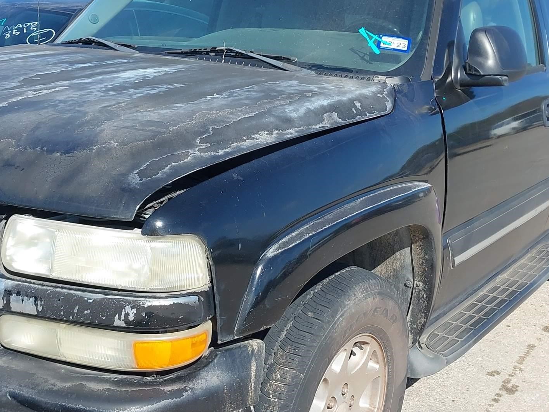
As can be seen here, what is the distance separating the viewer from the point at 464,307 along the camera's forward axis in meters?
3.47

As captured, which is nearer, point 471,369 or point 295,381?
point 295,381

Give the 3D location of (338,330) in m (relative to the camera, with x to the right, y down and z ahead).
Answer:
(0.18, 0.34, 2.18)

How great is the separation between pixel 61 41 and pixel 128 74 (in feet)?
3.29

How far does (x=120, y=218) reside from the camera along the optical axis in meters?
1.76

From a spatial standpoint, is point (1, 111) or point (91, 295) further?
point (1, 111)

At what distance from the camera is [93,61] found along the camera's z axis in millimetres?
2918

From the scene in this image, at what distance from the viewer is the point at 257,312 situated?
1.95m

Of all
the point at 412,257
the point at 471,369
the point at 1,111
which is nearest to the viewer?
the point at 1,111

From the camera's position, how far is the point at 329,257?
2159mm

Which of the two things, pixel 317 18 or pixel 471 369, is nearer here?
pixel 317 18

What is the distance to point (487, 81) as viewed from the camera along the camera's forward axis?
2981 millimetres

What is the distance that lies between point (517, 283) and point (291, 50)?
173 cm

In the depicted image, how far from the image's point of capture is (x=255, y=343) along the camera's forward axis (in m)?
1.98

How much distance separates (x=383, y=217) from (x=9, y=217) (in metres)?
1.11

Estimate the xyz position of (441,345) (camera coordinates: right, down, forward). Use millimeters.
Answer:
(636, 531, 3035)

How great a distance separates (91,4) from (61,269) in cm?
229

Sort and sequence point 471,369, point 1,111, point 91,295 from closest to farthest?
point 91,295 < point 1,111 < point 471,369

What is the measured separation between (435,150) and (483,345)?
71.2 inches

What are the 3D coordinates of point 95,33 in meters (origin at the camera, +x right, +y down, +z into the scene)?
(-0.82, -0.79, 3.49)

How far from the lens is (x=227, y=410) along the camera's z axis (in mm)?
1889

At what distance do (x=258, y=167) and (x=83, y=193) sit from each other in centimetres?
47

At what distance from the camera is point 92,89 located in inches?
96.0
